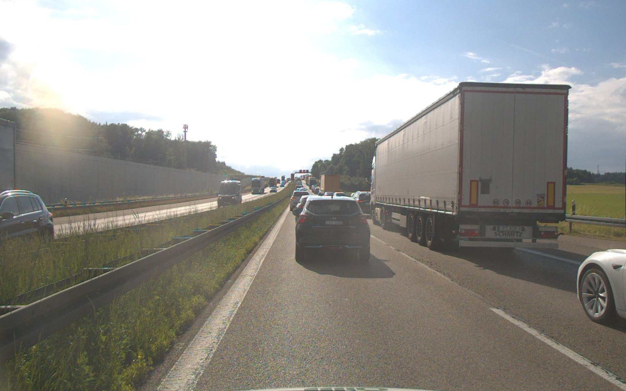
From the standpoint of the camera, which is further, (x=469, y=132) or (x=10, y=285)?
(x=469, y=132)

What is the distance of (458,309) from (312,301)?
204 cm

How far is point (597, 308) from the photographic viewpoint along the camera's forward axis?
21.7ft

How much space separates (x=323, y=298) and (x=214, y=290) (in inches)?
66.3

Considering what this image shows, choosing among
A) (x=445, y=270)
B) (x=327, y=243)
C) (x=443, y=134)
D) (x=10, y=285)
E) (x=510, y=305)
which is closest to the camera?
(x=10, y=285)

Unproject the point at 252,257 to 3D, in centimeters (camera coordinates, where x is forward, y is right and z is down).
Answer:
(1273, -158, 151)

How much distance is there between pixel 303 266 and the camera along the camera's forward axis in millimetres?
11287

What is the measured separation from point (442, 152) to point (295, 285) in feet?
21.9

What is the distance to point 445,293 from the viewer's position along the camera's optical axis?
27.3 ft

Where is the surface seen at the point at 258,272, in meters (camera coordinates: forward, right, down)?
(10.33, -1.18, 1.49)

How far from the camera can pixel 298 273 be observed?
10.2m

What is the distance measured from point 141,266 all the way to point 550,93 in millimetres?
10131

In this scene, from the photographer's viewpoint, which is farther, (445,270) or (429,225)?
(429,225)

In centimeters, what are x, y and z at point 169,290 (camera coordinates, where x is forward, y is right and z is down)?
(670, -189, 119)

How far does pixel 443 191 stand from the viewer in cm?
1304

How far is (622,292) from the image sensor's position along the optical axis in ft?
20.0

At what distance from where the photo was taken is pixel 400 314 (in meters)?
6.81

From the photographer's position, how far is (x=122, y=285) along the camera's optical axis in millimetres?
5573

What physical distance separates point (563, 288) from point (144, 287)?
22.0ft

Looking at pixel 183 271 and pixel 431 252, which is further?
pixel 431 252

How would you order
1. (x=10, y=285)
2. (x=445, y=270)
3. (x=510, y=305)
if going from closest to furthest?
(x=10, y=285) < (x=510, y=305) < (x=445, y=270)

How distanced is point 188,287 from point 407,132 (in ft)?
42.1

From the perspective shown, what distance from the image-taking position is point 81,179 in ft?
196
